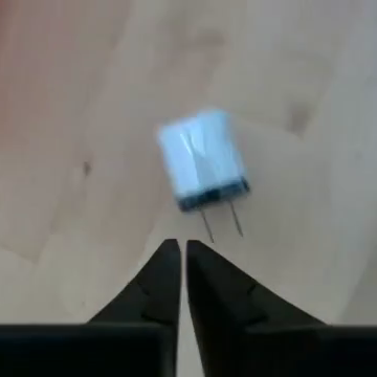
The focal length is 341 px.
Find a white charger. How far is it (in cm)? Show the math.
Pixel: (204, 160)
Opposite edges: (173, 187), (244, 166)
Span in pixels = √((244 - 173)² + (187 - 166)²) = 74 px
Actual span ≈ 2.8 cm
Distance from the camera = focal length × actual span / span in pixels = 341 × 2.8 / 74 = 12.9 cm
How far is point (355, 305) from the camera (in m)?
0.147
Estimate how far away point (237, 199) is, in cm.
15.1
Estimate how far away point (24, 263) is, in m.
0.166
